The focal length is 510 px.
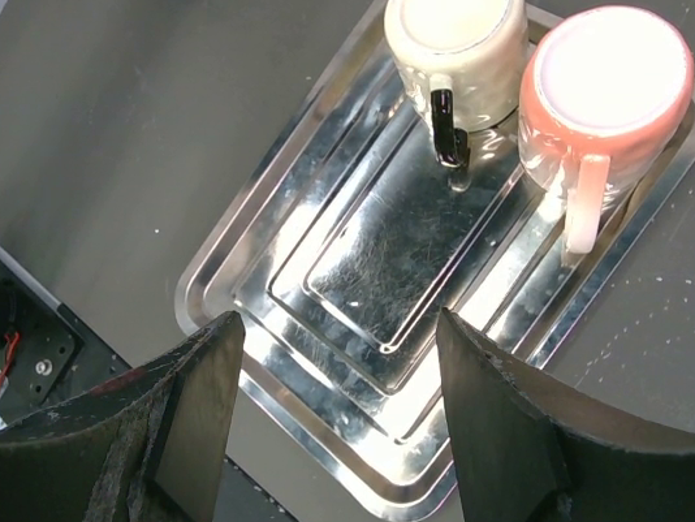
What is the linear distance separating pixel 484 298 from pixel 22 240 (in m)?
0.44

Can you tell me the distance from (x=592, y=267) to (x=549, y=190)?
5.7 cm

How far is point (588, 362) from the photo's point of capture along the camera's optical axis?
1.041 feet

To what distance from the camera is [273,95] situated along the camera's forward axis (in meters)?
0.43

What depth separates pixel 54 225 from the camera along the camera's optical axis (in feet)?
1.61

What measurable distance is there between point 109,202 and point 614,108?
417 millimetres

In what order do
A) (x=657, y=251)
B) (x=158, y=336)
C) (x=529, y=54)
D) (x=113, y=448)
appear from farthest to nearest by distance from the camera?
(x=158, y=336), (x=529, y=54), (x=657, y=251), (x=113, y=448)

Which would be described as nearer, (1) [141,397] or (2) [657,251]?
(1) [141,397]

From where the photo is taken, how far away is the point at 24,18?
0.56 metres

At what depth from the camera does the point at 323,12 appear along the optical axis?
42.7 cm

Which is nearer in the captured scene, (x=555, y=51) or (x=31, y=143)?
(x=555, y=51)

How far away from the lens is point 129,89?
1.596 feet

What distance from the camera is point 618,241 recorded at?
31.5 centimetres

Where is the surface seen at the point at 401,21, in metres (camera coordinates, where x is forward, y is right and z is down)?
(0.303, 0.032, -0.144)

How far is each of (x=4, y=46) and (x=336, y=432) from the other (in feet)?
1.82

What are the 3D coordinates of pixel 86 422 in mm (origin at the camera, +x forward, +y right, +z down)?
(74, -38, 23)

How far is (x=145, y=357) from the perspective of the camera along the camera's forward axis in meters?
0.43

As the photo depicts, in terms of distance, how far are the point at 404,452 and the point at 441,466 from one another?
27mm

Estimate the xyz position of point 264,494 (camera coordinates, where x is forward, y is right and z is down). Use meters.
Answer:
(0.373, -0.060, 0.170)

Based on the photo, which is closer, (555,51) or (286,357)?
(555,51)

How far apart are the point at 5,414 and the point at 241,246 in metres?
0.27

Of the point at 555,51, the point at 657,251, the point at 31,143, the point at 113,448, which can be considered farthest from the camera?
the point at 31,143

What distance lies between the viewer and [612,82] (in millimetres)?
254
